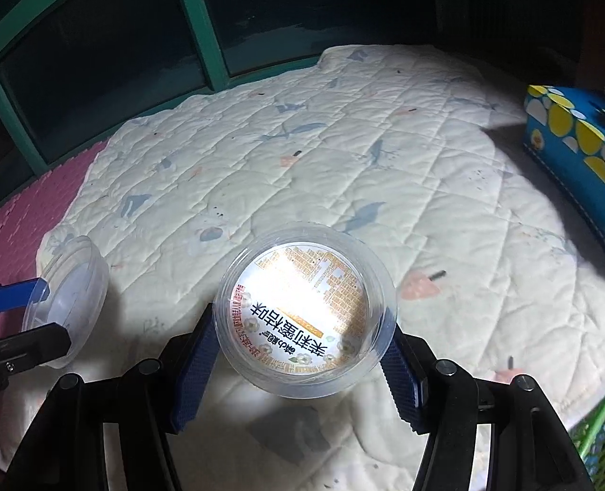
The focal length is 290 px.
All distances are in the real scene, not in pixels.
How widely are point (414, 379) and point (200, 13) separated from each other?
690 mm

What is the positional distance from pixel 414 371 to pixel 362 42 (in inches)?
29.13

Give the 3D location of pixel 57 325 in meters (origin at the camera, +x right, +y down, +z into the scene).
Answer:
(-0.121, 0.041, 0.103)

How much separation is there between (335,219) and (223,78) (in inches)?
20.73

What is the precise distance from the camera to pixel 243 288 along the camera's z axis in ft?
0.368

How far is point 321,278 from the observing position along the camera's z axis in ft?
0.366

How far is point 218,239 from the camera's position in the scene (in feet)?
0.884

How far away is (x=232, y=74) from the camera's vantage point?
1.939 feet

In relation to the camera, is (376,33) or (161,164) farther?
(376,33)

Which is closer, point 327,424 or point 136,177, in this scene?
point 327,424

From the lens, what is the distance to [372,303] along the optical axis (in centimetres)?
10.5

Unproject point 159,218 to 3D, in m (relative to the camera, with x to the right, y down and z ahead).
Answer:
(-0.166, -0.031, 0.311)

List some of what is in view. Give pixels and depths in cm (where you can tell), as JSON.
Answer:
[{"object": "orange printed label", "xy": [304, 307], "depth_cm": 10.7}, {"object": "blue spotted box", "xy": [599, 165]}]

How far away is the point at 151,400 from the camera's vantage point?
6.3cm

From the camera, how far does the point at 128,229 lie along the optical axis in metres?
0.310

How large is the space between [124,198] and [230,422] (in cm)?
34.1

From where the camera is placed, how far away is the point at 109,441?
0.150 m

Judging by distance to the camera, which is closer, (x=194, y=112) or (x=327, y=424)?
(x=327, y=424)
